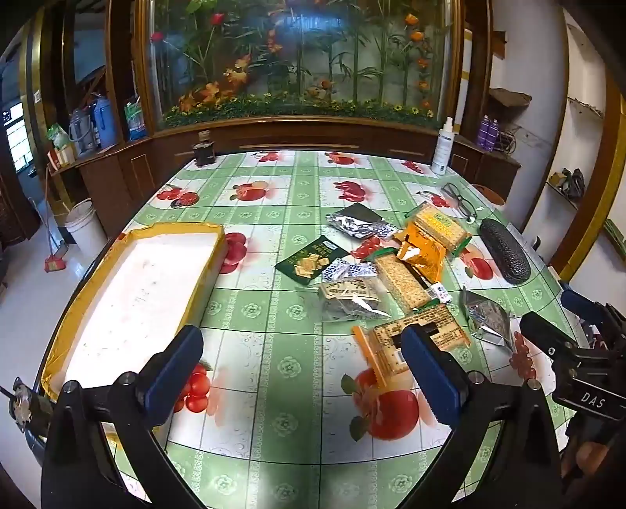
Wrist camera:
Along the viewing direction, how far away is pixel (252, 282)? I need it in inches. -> 10 in.
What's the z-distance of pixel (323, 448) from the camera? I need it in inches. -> That's 5 in.
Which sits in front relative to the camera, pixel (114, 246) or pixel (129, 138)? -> It looks like pixel (114, 246) is nearer.
